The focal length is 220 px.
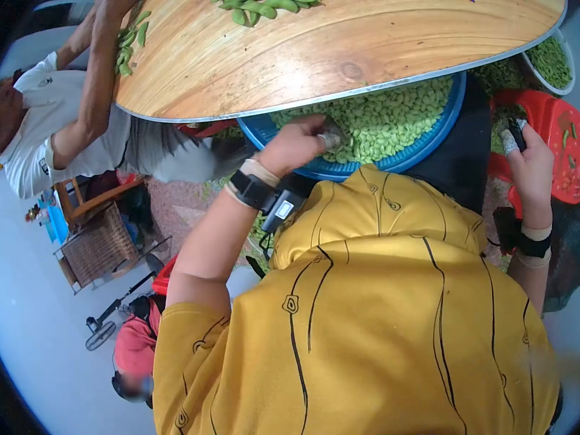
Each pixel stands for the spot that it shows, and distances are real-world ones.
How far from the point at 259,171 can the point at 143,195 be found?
1829 millimetres

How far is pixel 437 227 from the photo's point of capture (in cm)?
20.9

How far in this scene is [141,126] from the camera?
53.4 centimetres

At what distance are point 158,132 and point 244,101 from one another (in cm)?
48.2

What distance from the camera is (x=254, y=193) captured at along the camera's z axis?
283 mm

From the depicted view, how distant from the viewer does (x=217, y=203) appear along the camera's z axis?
27.8cm

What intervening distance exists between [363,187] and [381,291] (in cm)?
16.2

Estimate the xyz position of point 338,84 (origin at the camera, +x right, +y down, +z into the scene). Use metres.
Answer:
(0.044, -0.125, 0.180)

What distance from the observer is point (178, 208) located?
150.3 centimetres

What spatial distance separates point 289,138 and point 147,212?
1.903 m

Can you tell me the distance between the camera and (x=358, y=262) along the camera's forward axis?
7.40 inches

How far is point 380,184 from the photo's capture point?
0.259 metres

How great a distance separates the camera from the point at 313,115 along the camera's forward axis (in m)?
0.296

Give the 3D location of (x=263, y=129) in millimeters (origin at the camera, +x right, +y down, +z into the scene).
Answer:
(-53, -168, 403)

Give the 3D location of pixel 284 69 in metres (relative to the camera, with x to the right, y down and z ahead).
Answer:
(-0.009, -0.147, 0.187)

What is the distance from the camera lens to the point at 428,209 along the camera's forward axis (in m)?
0.219
